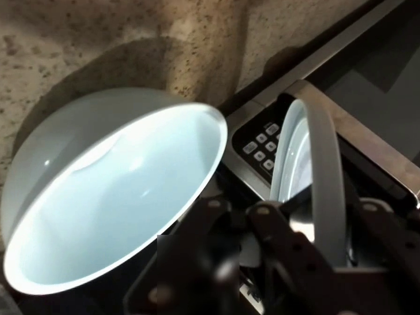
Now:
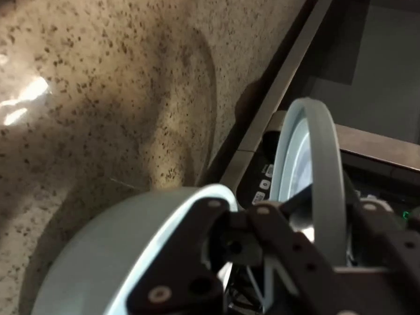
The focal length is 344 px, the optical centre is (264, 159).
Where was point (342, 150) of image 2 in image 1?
[341, 141]
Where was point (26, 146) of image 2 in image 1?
[73, 1]
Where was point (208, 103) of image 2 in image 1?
[243, 45]
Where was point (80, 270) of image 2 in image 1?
[77, 121]
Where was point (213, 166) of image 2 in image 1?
[225, 104]
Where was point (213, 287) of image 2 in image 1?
on the gripper
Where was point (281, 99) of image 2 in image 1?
[311, 72]
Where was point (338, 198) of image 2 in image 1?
on the gripper
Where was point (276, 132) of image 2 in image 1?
[291, 99]
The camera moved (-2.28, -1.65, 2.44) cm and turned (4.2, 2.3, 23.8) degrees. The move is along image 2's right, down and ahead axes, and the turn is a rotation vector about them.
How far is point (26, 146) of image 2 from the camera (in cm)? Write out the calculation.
Same point in image 1: (73, 1)
Lens distortion: small
With the camera's turn undone = (73, 1) rotated by (-4.2, -2.3, -23.8) degrees = (16, 119)
Disparity in y = 119 - 146 = -27 px
Pixels from centre = 119 - 159 = -40 px
Depth = (focal length * move down - pixels from centre * move ahead) / disparity = (344 * (-1.65) - (-40) * 2.44) / (-27) = (-567.6 - (-97.6)) / (-27) = -470 / (-27) = 17.4 cm
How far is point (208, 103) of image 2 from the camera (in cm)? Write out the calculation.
Same point in image 1: (243, 45)
Lens distortion: small
With the camera's turn undone = (243, 45) rotated by (-4.2, -2.3, -23.8) degrees = (191, 92)
Disparity in x = 191 - 208 = -17 px
Pixels from centre = 191 - 264 = -73 px
Depth = (focal length * move right - pixels from centre * move ahead) / disparity = (344 * (-2.28) - (-73) * 2.44) / (-17) = (-784.32 - (-178.12)) / (-17) = -606.2 / (-17) = 35.7 cm
